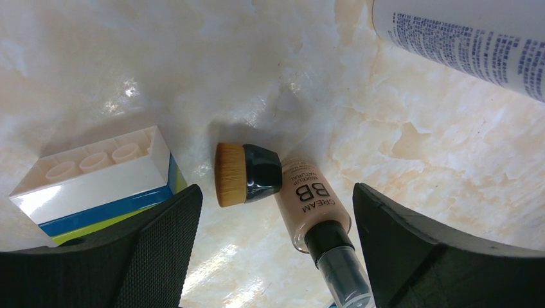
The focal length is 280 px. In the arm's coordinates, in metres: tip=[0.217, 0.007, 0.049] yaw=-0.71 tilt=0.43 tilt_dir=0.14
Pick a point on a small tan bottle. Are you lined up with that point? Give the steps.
Small tan bottle: at (307, 199)
Spot straight below the gripper: (271, 177)
Gap right in the image ≈ 0.016 m
Gap up in the image ≈ -0.007 m
Image right, in the arm's axes = (cos(yaw), sin(yaw)) = (cos(-0.71), sin(-0.71)) = (0.758, -0.652)
Image up, in the arm's axes = (-sin(yaw), cos(yaw)) = (0.652, 0.758)
Move = gap right * image right + gap up * image up = 0.016 * (0.758, -0.652) + (-0.007) * (0.652, 0.758) = (0.008, -0.016) m
Goal = tip + move = (0.217, 0.007) + (0.008, -0.016) = (0.225, -0.009) m
Length of the move = sqrt(0.008^2 + (-0.016)^2) = 0.018 m
Lined up (within 0.02 m)? 0.018 < 0.02, so yes
